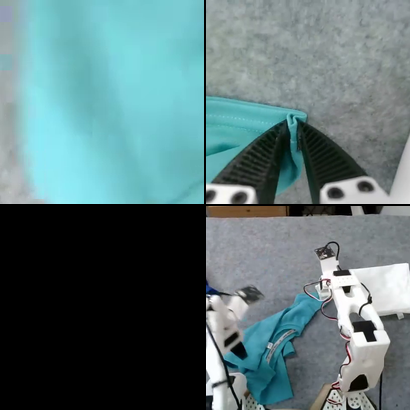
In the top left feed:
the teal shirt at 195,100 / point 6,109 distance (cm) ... 8
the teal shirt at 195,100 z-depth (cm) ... 19
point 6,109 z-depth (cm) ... 19
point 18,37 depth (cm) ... 18
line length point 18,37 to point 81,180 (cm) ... 7
